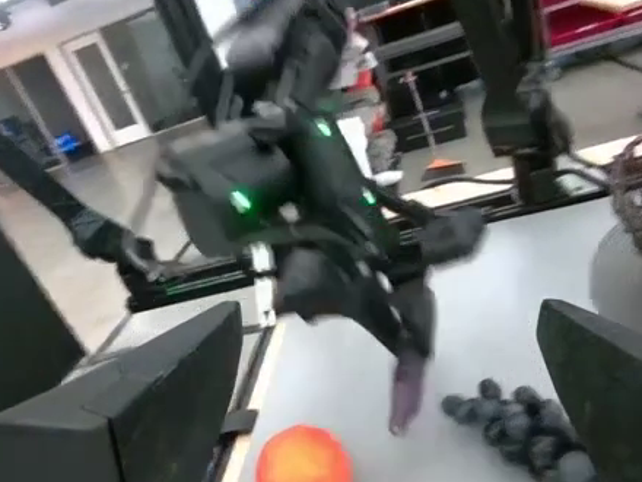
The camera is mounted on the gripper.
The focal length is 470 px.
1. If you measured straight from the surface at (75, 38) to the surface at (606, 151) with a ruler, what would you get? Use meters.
5.416 m
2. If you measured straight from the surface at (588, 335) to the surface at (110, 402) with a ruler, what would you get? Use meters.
0.080 m
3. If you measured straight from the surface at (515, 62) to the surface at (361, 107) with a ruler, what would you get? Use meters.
2.282 m
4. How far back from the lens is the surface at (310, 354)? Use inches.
20.2 in
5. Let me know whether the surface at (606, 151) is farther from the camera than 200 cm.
nope
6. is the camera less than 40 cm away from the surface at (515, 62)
nope
